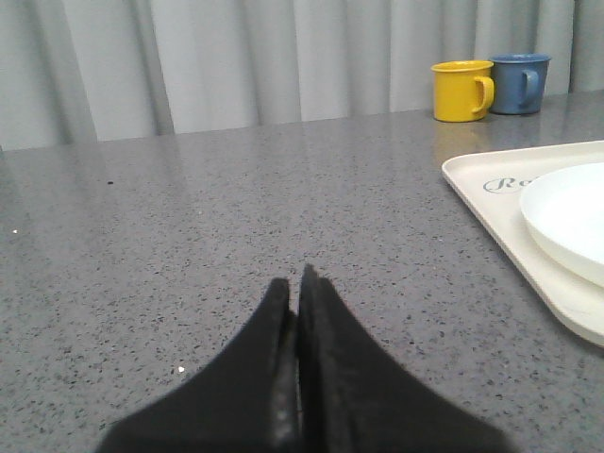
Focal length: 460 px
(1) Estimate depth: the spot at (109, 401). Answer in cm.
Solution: roughly 21.6cm
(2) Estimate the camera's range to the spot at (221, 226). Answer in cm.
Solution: roughly 38.5cm
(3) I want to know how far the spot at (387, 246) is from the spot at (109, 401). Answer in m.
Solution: roughly 0.192m
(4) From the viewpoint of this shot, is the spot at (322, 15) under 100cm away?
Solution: yep
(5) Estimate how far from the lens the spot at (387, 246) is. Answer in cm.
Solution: roughly 32.2cm
